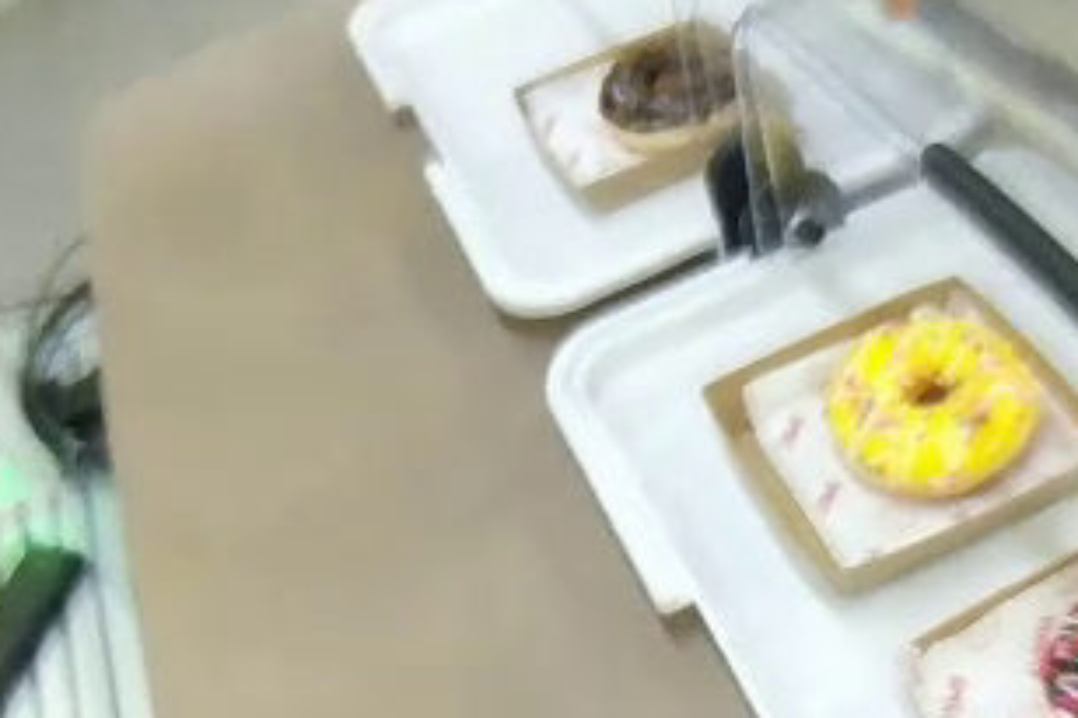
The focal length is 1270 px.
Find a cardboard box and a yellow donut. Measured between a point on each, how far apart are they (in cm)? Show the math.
Cardboard box: pixel (974, 516), depth ≈ 51.2 cm
Yellow donut: pixel (936, 401), depth ≈ 56.1 cm
Difference across the image ≈ 5.4 cm
Depth difference = 56.1 - 51.2 = 4.9 cm
Total distance = √(difference across the image² + depth difference²) = √(5.4² + 4.9²) = 7.3 cm
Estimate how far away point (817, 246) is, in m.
0.629
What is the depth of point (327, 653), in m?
0.583
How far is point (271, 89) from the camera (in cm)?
93.0
